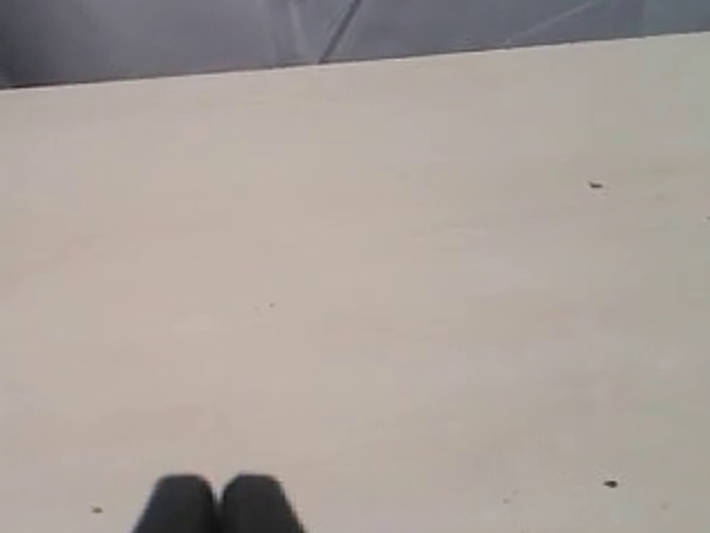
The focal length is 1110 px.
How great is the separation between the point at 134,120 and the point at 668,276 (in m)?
0.30

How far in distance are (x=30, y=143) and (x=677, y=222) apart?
338 millimetres

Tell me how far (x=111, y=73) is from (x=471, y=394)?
1.750 feet

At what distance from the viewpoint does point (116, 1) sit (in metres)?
0.82

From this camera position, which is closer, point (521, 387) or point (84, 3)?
point (521, 387)

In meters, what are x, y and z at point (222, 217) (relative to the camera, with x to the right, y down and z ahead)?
(-0.064, -0.024, 0.534)

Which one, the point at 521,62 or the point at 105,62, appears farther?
the point at 105,62

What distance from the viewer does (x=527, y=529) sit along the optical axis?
36.2 centimetres

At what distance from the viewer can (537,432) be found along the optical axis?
1.321 feet

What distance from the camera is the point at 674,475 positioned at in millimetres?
386

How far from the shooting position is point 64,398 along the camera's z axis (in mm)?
414

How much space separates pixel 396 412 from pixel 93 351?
12.4 cm

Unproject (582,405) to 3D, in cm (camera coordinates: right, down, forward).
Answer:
(8.1, 5.0, 41.6)

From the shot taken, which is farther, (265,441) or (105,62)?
(105,62)

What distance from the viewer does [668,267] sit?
495mm

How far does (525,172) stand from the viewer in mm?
571

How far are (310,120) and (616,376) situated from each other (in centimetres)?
26.0

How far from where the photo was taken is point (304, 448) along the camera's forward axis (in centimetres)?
39.3

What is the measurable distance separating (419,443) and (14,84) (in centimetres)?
61.9

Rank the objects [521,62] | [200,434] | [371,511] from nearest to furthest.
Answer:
[371,511] → [200,434] → [521,62]

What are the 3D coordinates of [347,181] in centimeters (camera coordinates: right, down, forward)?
(-0.4, -4.3, 56.5)

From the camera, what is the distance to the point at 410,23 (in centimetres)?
84.7

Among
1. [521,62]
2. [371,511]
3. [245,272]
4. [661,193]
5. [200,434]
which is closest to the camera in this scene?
[371,511]
